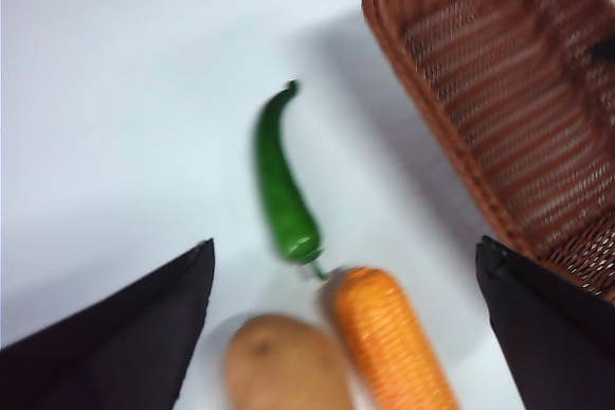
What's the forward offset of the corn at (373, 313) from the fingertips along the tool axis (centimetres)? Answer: 12.6 cm
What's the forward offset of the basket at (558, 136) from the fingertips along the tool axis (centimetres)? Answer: 26.8 cm
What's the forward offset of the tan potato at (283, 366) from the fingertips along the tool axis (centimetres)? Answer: 8.0 cm
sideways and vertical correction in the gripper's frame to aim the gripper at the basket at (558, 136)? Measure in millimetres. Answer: Right: 176 mm, down: 52 mm
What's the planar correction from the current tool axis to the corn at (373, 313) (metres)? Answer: Right: 0.016 m, down: 0.119 m
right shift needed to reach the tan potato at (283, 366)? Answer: No
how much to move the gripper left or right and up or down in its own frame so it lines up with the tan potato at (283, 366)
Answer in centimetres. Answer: Left: 3.3 cm, down: 11.6 cm
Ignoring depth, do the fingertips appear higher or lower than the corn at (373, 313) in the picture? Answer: Higher
